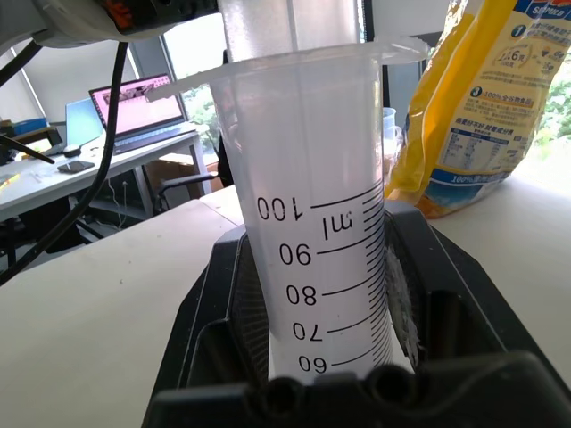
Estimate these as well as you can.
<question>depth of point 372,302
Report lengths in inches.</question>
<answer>3.1in</answer>
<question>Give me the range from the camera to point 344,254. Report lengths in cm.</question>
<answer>7.2cm</answer>
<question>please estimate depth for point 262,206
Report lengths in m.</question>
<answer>0.070m</answer>
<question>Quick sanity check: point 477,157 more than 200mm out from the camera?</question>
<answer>Yes</answer>
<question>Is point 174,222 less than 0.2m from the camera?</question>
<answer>No</answer>
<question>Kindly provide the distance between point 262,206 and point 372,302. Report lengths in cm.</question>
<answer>3.4cm</answer>
